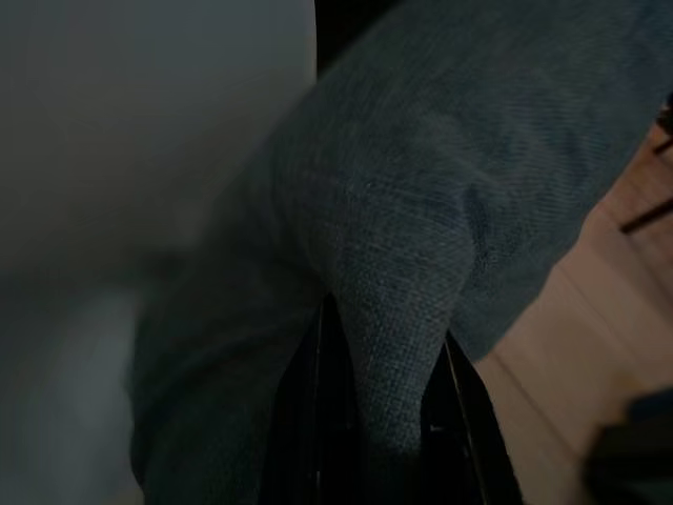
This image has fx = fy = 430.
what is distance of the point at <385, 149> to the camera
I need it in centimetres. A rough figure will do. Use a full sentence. Along the camera's viewing axis, the point at <385, 149> is 9 cm out.
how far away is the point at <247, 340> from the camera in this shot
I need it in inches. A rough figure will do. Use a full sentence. Along the camera's viewing axis, the point at <247, 340> is 5 in out.
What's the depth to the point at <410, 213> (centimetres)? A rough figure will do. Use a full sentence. Seen from the camera, the point at <410, 213> lies at a depth of 8 cm.
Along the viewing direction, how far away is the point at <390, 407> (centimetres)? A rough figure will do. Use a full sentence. The point at <390, 407> appears at a camera distance of 7 cm.
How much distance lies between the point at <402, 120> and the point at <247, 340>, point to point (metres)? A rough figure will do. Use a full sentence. A straight line from the point at <402, 120> to the point at <247, 340> would be 0.08 m long.
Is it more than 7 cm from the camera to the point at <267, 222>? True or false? True
